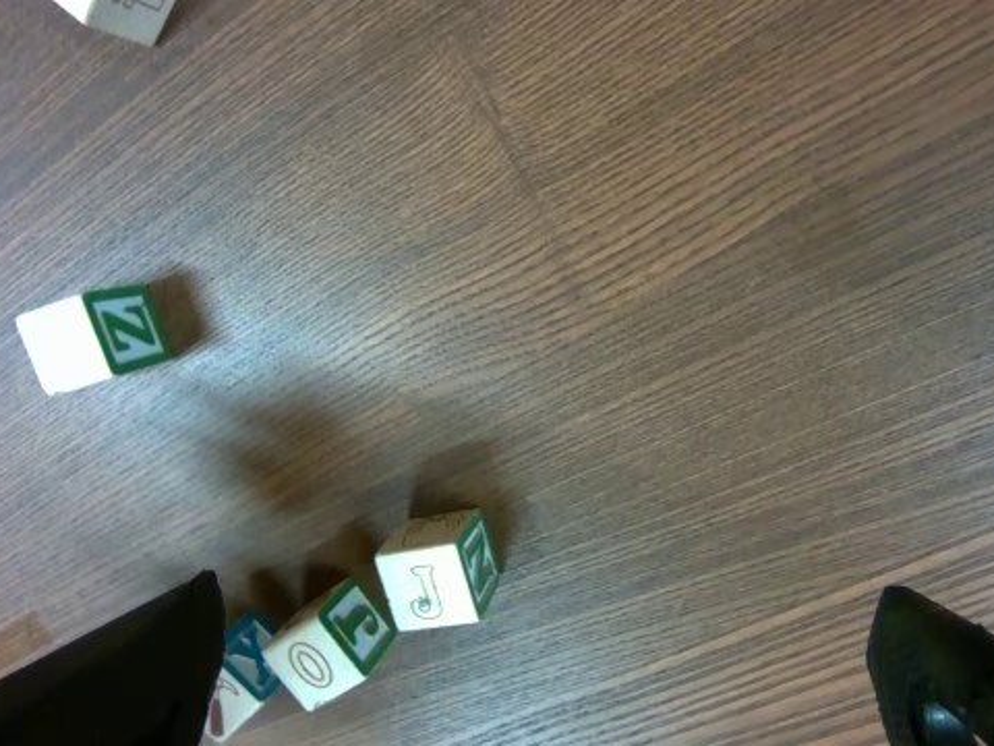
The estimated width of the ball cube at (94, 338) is 2.8 cm.
